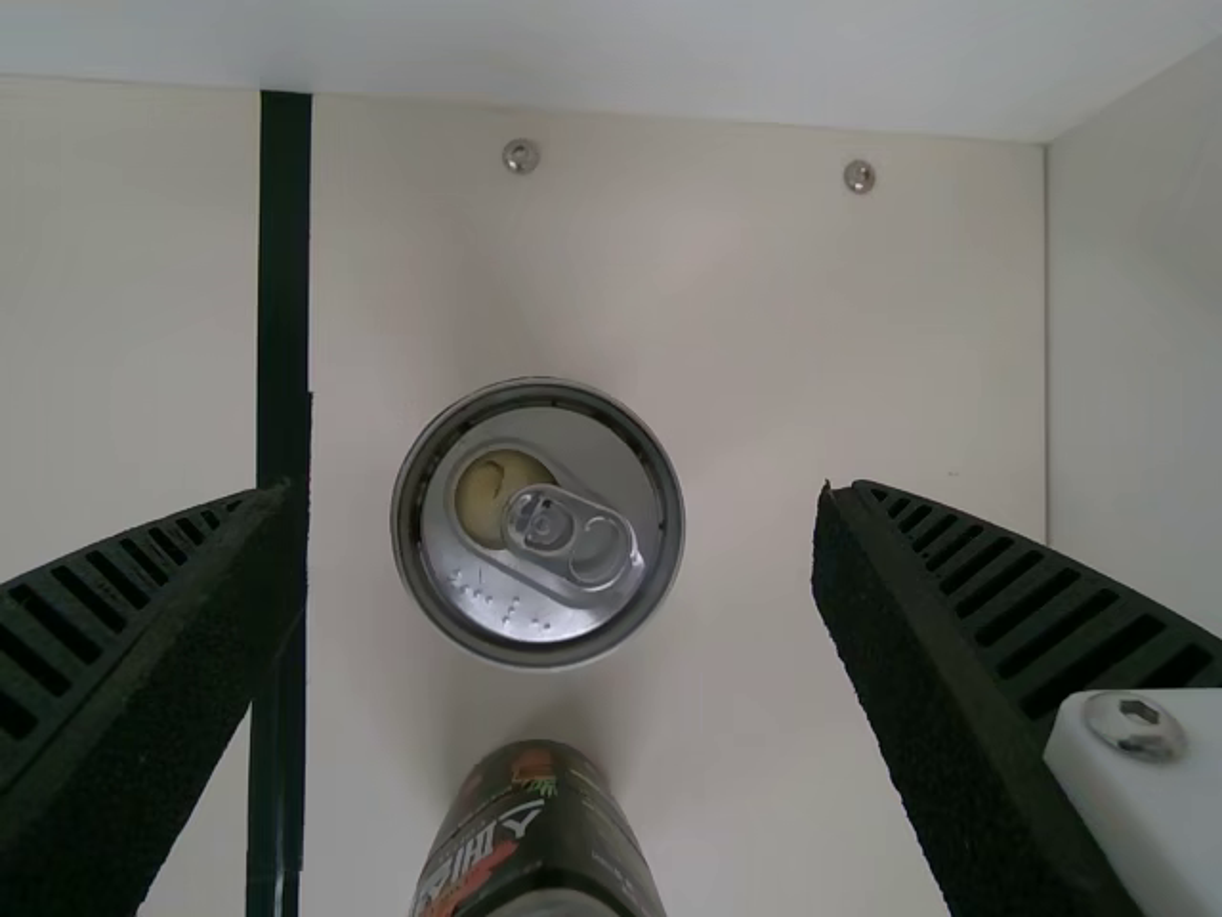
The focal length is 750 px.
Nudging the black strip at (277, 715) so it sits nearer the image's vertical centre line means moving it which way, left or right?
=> right
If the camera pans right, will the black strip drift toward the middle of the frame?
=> no
